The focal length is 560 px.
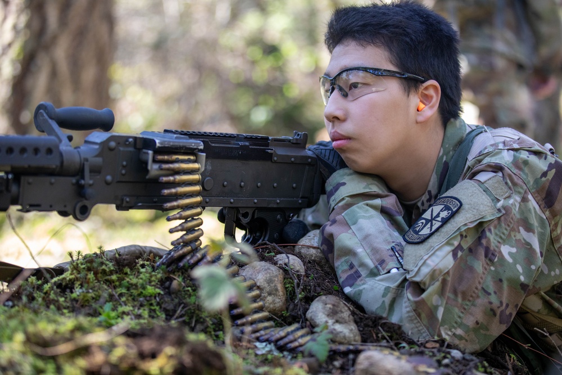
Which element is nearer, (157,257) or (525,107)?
(157,257)

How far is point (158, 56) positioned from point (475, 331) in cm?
1173

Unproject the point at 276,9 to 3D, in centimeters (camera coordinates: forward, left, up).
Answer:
(1424, 12, 455)

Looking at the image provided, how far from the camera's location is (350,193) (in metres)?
3.43

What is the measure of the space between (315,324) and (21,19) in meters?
5.89

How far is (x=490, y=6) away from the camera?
997 centimetres

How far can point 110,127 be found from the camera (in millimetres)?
3041

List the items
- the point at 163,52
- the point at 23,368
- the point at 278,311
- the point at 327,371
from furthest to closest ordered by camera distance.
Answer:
1. the point at 163,52
2. the point at 278,311
3. the point at 327,371
4. the point at 23,368

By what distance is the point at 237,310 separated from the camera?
2.68 meters

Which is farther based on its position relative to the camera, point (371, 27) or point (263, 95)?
point (263, 95)

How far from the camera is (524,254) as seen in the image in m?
2.96

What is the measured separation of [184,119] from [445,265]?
10.8m

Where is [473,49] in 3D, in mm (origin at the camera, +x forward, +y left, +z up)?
(9961, -3437, 2469)

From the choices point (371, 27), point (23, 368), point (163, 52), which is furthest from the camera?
point (163, 52)

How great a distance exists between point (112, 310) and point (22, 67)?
547 cm

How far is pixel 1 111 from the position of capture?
6863mm

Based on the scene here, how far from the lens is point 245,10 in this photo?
557 inches

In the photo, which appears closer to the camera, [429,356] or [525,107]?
[429,356]

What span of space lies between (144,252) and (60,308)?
2.40 feet

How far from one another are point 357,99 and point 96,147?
5.18ft

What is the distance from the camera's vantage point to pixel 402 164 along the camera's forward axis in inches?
145

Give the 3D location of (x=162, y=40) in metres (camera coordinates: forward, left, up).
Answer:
(13.38, 2.84, 3.53)

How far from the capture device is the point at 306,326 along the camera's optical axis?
2.74m
